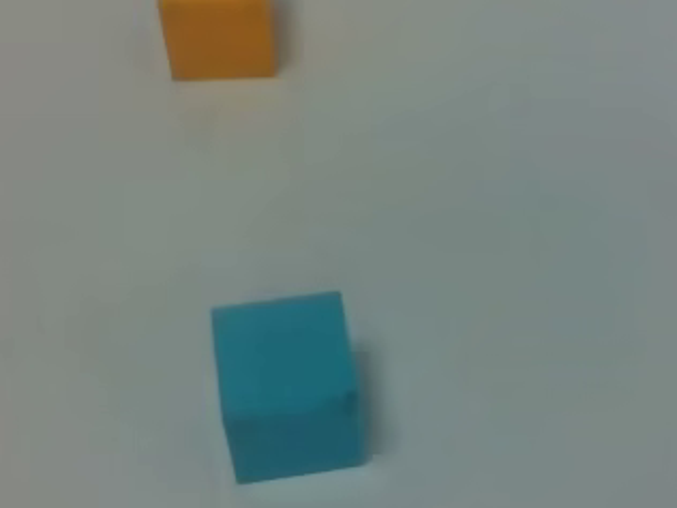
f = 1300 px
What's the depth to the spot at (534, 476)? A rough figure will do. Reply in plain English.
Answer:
The camera is separated from the spot at (534, 476) by 16 inches.
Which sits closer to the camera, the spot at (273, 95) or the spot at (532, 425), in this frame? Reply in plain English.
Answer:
Of the spot at (273, 95) and the spot at (532, 425), the shallower in depth is the spot at (532, 425).
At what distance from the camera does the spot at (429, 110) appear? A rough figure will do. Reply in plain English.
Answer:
From the viewpoint of this photo, the spot at (429, 110) is 20 inches away.
